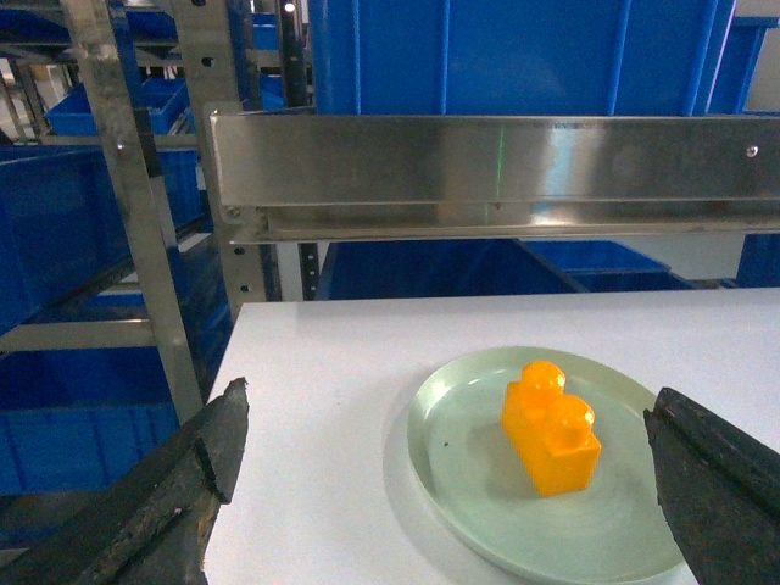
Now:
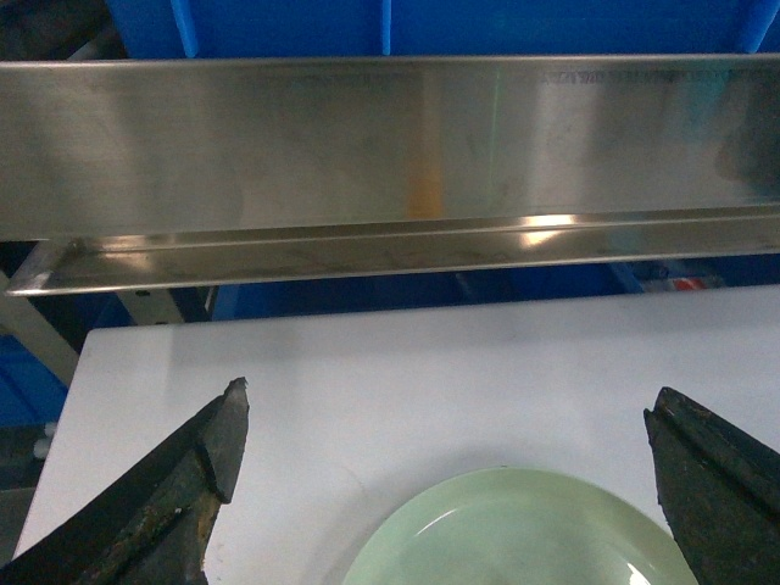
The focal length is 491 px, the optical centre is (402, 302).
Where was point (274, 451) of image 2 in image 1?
[369, 353]
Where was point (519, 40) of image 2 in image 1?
[506, 107]
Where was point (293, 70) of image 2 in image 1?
[402, 116]
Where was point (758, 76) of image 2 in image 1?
[627, 121]
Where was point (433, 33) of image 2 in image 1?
[465, 104]
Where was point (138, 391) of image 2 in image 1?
[278, 328]
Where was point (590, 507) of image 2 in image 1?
[577, 370]
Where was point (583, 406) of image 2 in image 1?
[572, 337]
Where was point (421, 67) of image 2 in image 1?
[460, 115]
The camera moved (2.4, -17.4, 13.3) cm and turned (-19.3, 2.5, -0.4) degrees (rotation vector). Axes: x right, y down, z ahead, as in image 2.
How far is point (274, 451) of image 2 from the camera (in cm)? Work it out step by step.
Same point in image 1: (369, 353)
Lens distortion: small
With the camera's turn undone = (369, 353) rotated by (19.3, -2.5, 0.4) degrees = (346, 185)
Disparity in y = 185 − 451 = -266 px
Pixels from centre = 185 − 302 = -117 px
Depth = (focal length × move down − pixels from centre × move ahead) ÷ disparity = (491 × (-17.4) − (-117) × 13.3) ÷ (-266) = (-8543.4 − (-1556.1)) ÷ (-266) = -6987.3 ÷ (-266) = 26.3 cm
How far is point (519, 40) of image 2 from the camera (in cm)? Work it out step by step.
Same point in image 1: (506, 107)
Lens distortion: small
With the camera's turn undone = (506, 107) rotated by (19.3, -2.5, 0.4) degrees = (507, -120)
Disparity in y = -120 − 40 = -160 px
Pixels from centre = -120 − 302 = -422 px
Depth = (focal length × move down − pixels from centre × move ahead) ÷ disparity = (491 × (-17.4) − (-422) × 13.3) ÷ (-160) = (-8543.4 − (-5612.6)) ÷ (-160) = -2930.8 ÷ (-160) = 18.3 cm
